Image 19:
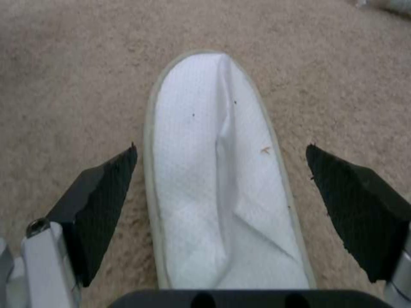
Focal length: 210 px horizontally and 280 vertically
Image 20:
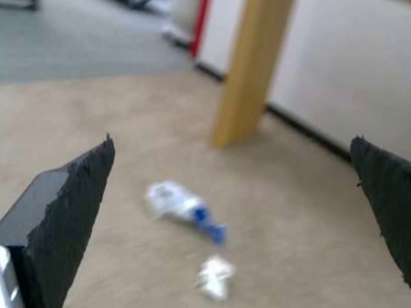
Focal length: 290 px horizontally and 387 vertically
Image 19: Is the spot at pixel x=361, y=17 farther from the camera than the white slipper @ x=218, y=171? Yes.
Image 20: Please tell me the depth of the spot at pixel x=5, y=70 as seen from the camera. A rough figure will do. ~1083 millimeters.
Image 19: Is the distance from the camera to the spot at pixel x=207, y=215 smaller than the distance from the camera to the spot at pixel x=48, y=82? Yes.
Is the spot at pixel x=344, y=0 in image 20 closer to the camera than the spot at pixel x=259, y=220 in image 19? No.
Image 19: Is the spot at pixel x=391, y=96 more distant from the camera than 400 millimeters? No.
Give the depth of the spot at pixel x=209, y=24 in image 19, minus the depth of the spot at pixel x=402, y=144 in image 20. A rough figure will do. -985 millimeters.
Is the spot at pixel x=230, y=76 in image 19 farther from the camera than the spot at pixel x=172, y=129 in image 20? No.
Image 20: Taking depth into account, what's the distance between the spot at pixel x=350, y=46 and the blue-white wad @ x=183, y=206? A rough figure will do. ~1080 millimeters.
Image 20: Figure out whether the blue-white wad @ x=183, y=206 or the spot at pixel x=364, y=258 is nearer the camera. The blue-white wad @ x=183, y=206.
